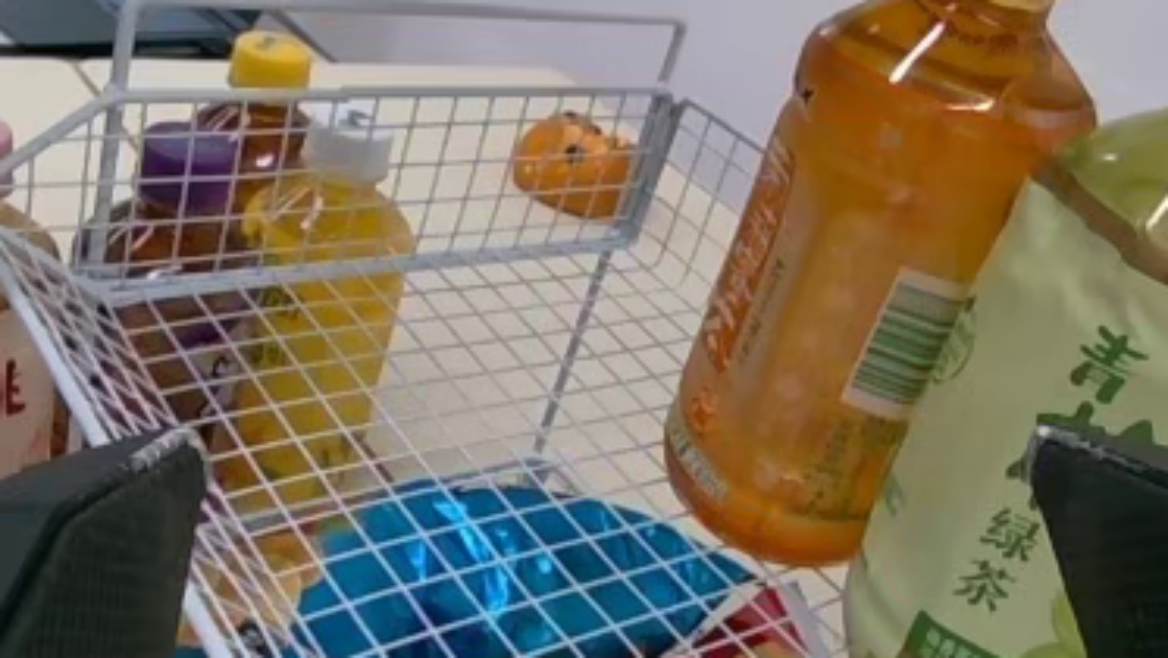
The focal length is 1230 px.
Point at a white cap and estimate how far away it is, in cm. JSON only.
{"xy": [342, 145], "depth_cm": 40.4}
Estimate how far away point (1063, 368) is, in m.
0.203
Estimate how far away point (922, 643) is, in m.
0.234
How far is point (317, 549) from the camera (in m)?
0.314
